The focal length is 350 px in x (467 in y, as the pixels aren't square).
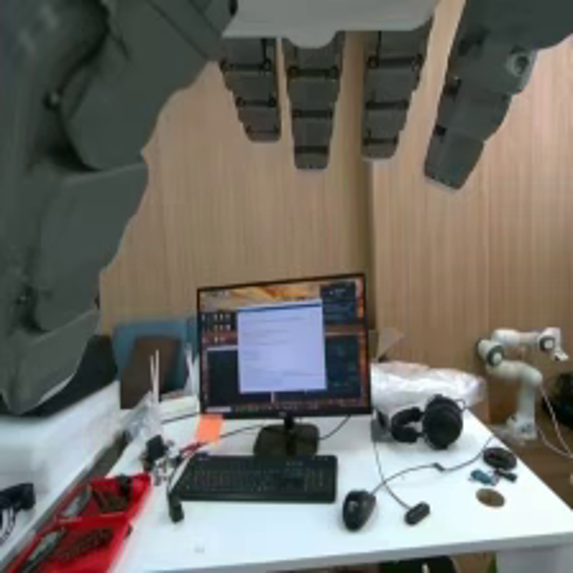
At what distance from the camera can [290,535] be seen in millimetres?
762

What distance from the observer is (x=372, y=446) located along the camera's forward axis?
103.6 cm

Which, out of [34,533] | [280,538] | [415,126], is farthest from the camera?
[415,126]

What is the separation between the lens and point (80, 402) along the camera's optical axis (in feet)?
3.70

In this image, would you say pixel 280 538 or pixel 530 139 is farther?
pixel 530 139

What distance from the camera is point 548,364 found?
263.5 cm

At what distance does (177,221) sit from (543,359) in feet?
9.45

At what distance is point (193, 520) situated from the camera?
0.83 metres

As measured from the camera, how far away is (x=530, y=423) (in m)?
2.35

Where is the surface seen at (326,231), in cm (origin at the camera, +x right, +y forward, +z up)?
(27.3, 266.2, 30.7)

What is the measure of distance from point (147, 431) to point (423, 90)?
234.5 cm

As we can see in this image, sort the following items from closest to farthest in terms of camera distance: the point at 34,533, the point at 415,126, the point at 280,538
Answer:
the point at 280,538 → the point at 34,533 → the point at 415,126

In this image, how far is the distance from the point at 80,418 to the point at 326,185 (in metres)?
2.00

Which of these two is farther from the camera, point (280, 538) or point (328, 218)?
point (328, 218)

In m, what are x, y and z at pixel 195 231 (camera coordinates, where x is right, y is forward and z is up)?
(-0.715, 2.655, 0.307)

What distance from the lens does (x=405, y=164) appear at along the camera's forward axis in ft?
7.99

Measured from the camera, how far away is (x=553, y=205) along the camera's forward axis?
2.53 metres

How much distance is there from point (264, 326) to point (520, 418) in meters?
2.18

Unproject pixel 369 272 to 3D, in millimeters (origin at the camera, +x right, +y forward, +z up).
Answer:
(587, 2593, 71)

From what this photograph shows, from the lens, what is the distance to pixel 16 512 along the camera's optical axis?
883 mm

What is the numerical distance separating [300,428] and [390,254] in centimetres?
155.6

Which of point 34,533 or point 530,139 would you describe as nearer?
point 34,533

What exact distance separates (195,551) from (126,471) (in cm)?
39.7
